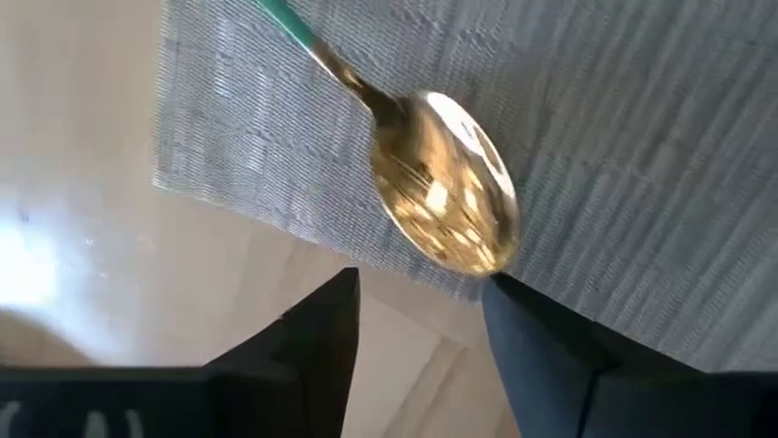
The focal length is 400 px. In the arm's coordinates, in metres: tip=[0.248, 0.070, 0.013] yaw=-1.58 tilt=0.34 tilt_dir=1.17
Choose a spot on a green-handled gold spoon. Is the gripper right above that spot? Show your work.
Green-handled gold spoon: at (444, 184)
Going straight down, the gripper lands at: (440, 271)
Offset right in the image: about 0.004 m
Offset up in the image: about 0.029 m
Image right, in the arm's axes = (cos(yaw), sin(yaw)) = (cos(-1.58), sin(-1.58)) = (-0.009, -1.000)
Image up, in the arm's axes = (-sin(yaw), cos(yaw)) = (1.000, -0.009)
Move = offset right * image right + offset up * image up = 0.004 * (-0.009, -1.000) + 0.029 * (1.000, -0.009) = (0.029, -0.004) m
Target = tip + move = (0.248, 0.070) + (0.029, -0.004) = (0.277, 0.066) m
Distance to move = sqrt(0.029^2 + (-0.004)^2) = 0.029 m
Lined up (within 0.02 m)? 0.029 >= 0.02, so no
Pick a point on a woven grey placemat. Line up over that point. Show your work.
Woven grey placemat: at (616, 90)
Going straight down, the gripper lands at: (440, 271)
Offset right in the image: about 0.044 m
Offset up in the image: about 0.052 m
Image right, in the arm's axes = (cos(yaw), sin(yaw)) = (cos(-1.58), sin(-1.58)) = (-0.009, -1.000)
Image up, in the arm's axes = (-sin(yaw), cos(yaw)) = (1.000, -0.009)
Move = offset right * image right + offset up * image up = 0.044 * (-0.009, -1.000) + 0.052 * (1.000, -0.009) = (0.052, -0.044) m
Target = tip + move = (0.248, 0.070) + (0.052, -0.044) = (0.300, 0.026) m
Distance to move = sqrt(0.052^2 + (-0.044)^2) = 0.068 m
Lined up to begin with (within 0.02 m)? 0.068 >= 0.02, so no
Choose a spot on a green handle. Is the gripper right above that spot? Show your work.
Green handle: at (289, 26)
Going straight down, the gripper lands at: (440, 271)
Offset right in the image: about -0.045 m
Offset up in the image: about 0.074 m
Image right, in the arm's axes = (cos(yaw), sin(yaw)) = (cos(-1.58), sin(-1.58)) = (-0.009, -1.000)
Image up, in the arm's axes = (-sin(yaw), cos(yaw)) = (1.000, -0.009)
Move = offset right * image right + offset up * image up = -0.045 * (-0.009, -1.000) + 0.074 * (1.000, -0.009) = (0.074, 0.044) m
Target = tip + move = (0.248, 0.070) + (0.074, 0.044) = (0.322, 0.114) m
Distance to move = sqrt(0.074^2 + 0.044^2) = 0.086 m
Lined up (within 0.02 m)? 0.086 >= 0.02, so no
